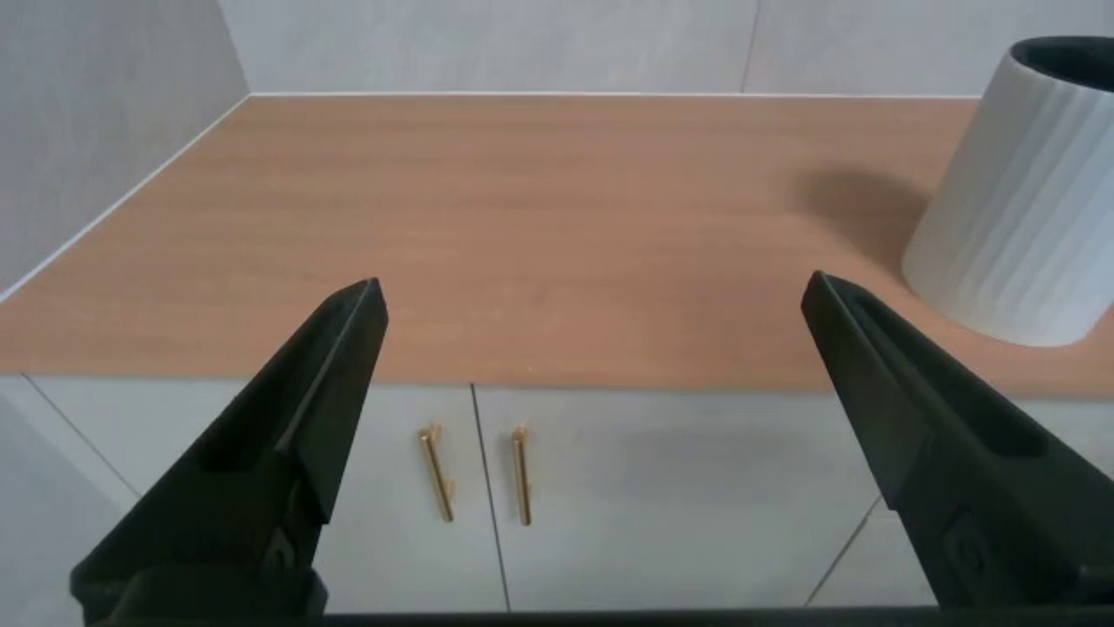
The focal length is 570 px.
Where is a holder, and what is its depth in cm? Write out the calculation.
Location: (1027, 192)
Edge pixels: (1008, 49), (1008, 342)
Size in pixels = 342 − 49 = 293 px
Physical size ≈ 23.0 cm
Depth = focal length × physical size / size in pixels = 570 × 23.0 / 293 = 44.7 cm
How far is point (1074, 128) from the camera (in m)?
0.373
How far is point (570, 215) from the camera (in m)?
0.617
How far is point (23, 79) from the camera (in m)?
0.542
